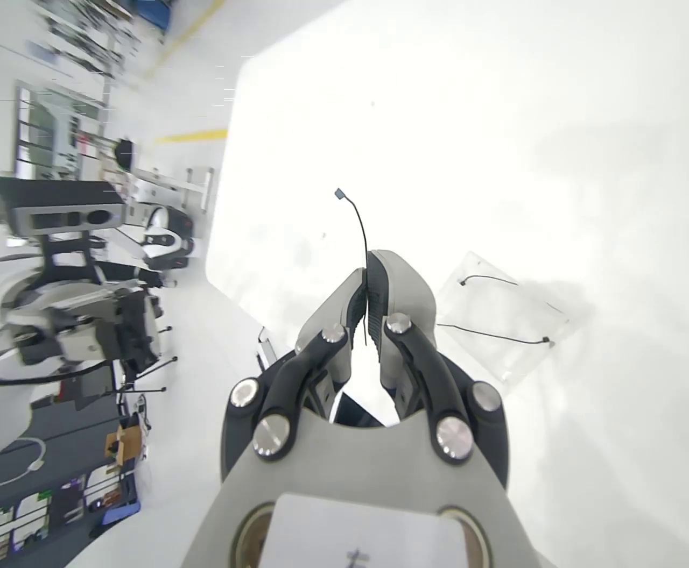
<question>I want to know how far the spot at pixel (174, 267) is from the camera.</question>
<answer>Somewhere near 8.1 feet.</answer>
<question>Depth to the spot at pixel (206, 210), please.</question>
<answer>Estimated at 8.1 feet.</answer>
<question>Let me know the depth of the spot at pixel (407, 170).</question>
<answer>About 1.0 feet.</answer>
